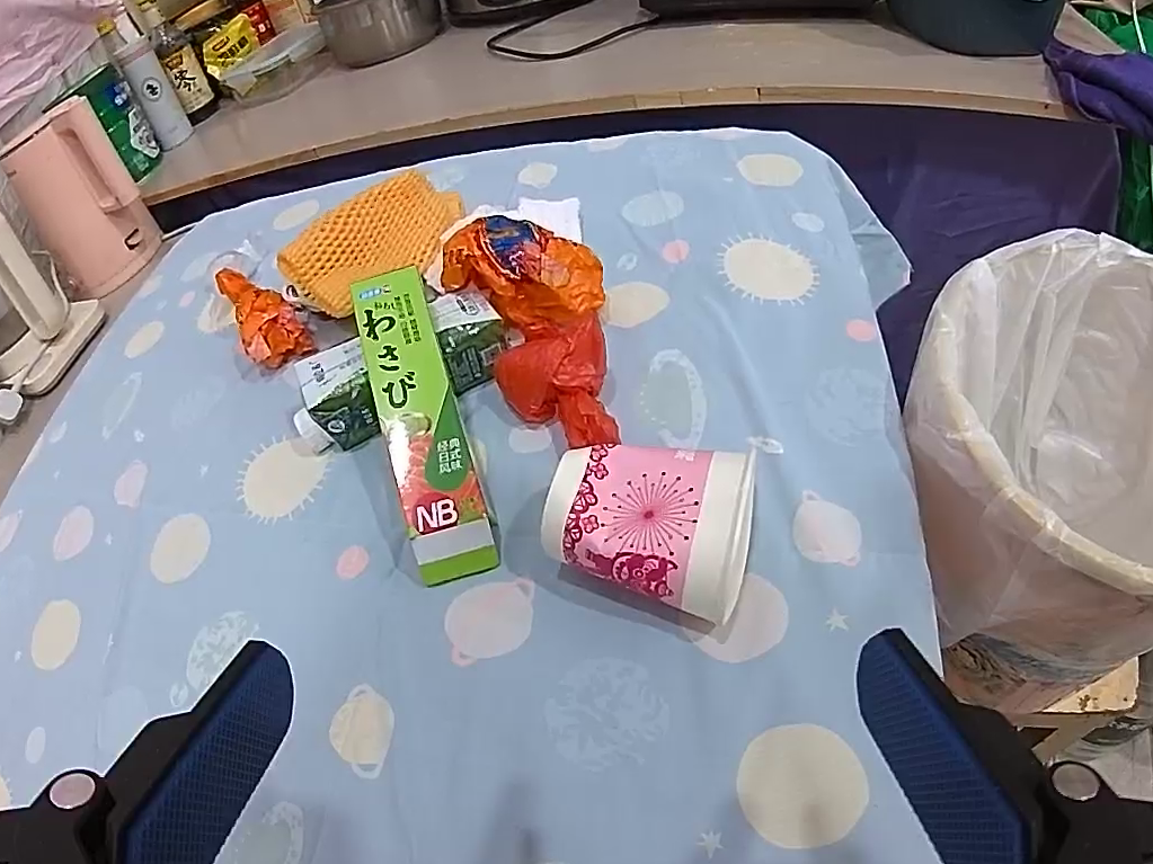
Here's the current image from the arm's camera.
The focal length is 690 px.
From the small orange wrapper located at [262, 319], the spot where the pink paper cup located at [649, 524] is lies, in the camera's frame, 247 mm to the right, 117 mm down and 169 mm back.
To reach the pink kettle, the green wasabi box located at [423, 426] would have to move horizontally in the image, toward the left.
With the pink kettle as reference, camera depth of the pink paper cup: closer.
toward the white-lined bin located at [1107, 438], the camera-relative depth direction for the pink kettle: closer
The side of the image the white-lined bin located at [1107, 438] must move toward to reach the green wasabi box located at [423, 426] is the left.
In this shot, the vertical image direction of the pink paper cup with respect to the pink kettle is down.
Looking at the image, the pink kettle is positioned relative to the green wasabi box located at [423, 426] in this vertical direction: up.
